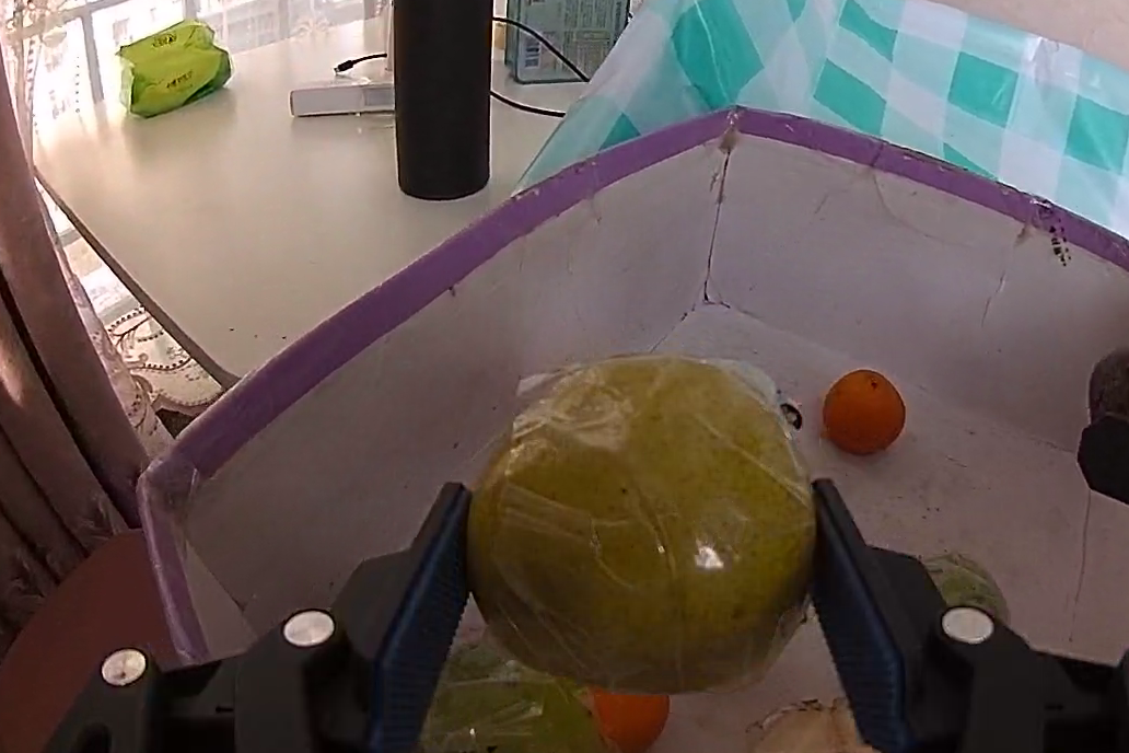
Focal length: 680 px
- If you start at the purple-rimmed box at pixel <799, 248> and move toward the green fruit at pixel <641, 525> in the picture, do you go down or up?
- down
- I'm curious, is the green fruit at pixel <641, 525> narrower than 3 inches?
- yes
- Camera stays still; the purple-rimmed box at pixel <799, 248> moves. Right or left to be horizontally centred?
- left
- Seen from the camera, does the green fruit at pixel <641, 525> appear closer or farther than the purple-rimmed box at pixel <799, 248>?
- closer
